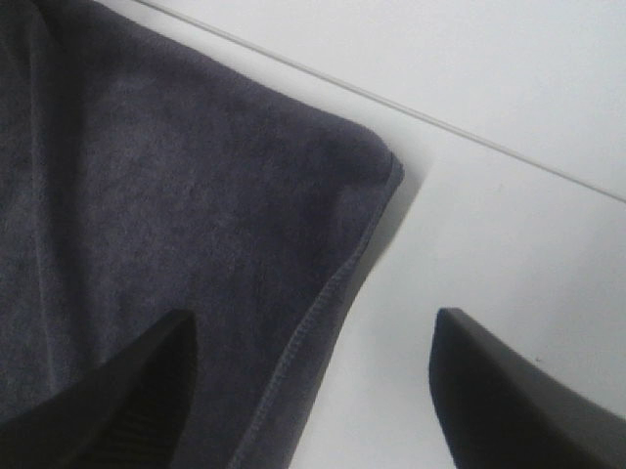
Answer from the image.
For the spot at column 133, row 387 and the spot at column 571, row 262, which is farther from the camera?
spot at column 571, row 262
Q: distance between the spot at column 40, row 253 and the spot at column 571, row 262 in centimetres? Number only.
27.8
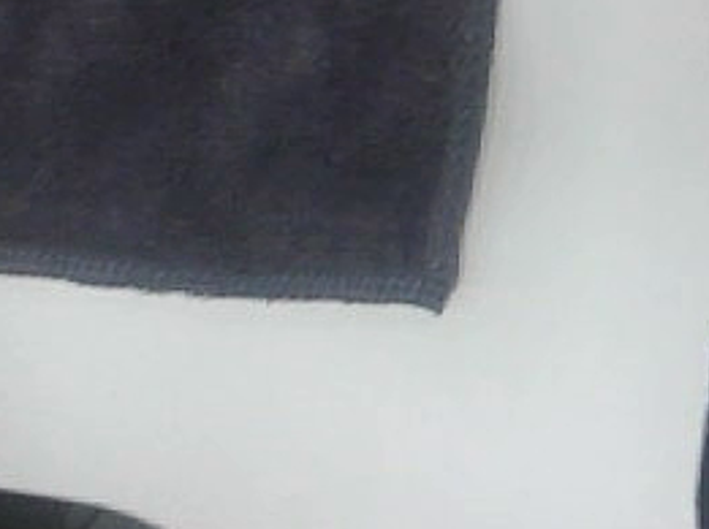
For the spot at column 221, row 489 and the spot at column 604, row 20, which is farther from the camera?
spot at column 221, row 489
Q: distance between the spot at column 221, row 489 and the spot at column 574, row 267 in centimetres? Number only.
8.1
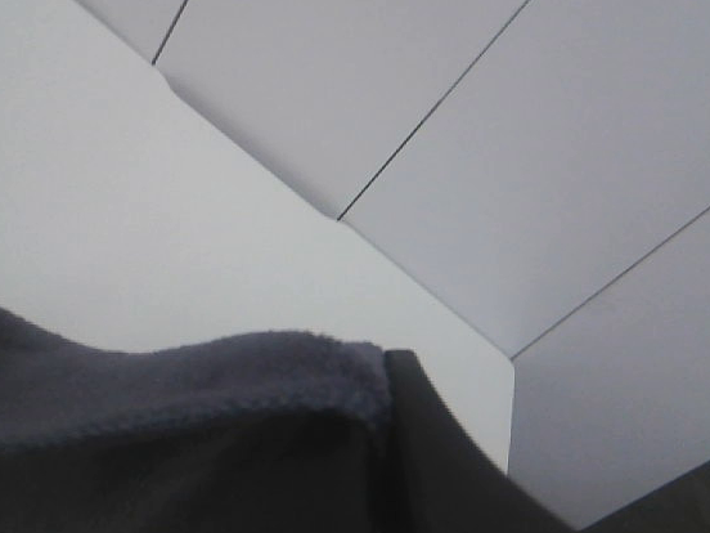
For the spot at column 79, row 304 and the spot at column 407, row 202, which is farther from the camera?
spot at column 407, row 202
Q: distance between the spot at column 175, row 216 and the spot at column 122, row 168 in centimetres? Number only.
7.0
